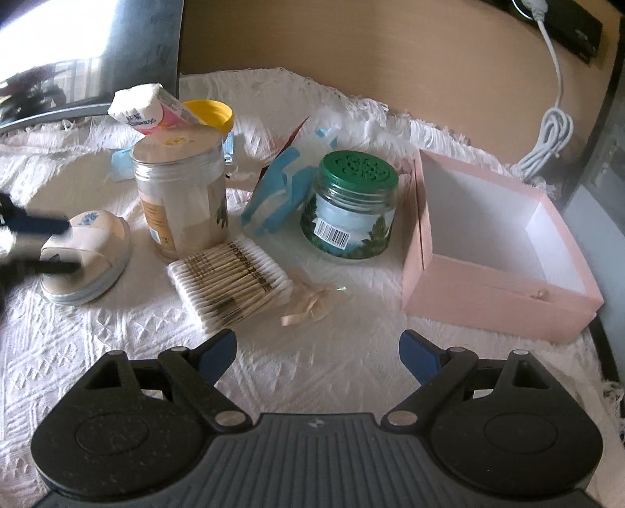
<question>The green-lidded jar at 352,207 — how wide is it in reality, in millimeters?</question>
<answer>About 72 mm.</answer>
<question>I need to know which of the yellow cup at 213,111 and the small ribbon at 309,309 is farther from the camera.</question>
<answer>the yellow cup</answer>
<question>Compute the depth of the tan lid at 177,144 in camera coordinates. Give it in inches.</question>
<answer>Depth: 7.2 in.</answer>
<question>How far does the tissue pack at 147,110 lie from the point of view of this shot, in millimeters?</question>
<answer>167 mm or so.</answer>
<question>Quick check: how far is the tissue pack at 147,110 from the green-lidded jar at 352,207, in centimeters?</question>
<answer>Approximately 17.7 cm.</answer>
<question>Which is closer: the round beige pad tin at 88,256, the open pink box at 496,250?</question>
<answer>The round beige pad tin is closest.</answer>
